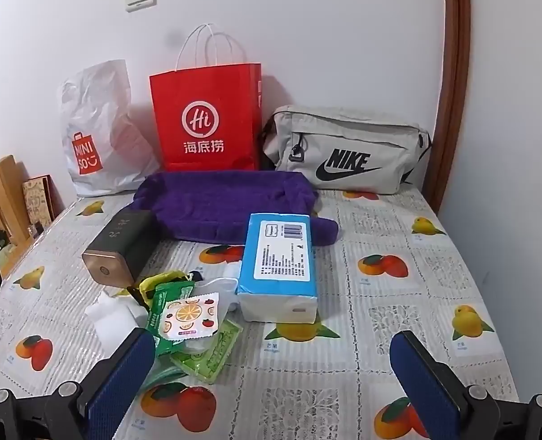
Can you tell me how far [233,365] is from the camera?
0.875 feet

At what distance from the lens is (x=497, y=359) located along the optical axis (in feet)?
0.775

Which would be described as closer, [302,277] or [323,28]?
[302,277]

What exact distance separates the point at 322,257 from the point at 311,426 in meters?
0.256

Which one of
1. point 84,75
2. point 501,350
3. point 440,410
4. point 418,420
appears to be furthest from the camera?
point 84,75

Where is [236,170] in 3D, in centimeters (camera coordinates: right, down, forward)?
(-7.5, -11.0, 60.4)

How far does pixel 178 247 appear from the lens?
17.31 inches

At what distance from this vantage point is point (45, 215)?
2.547 feet

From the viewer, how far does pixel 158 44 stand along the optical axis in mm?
569

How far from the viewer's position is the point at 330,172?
0.579 metres

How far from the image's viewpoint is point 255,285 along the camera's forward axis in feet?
0.967

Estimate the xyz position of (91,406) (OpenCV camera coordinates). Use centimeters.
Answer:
(-5.1, 5.0, 5.2)

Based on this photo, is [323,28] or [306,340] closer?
[306,340]

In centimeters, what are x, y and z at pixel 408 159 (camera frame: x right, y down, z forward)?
(31.1, -14.6, 56.4)

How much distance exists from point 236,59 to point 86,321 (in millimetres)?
633

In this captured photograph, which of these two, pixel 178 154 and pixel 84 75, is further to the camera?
pixel 178 154

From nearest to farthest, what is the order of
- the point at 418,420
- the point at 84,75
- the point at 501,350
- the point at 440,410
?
the point at 440,410, the point at 418,420, the point at 501,350, the point at 84,75

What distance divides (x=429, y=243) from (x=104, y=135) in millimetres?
693

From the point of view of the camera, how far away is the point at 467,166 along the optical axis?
562 mm

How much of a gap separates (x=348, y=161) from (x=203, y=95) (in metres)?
0.337

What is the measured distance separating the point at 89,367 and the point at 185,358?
0.144m

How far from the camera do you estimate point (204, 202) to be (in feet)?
1.826

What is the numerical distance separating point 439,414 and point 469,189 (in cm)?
68.3
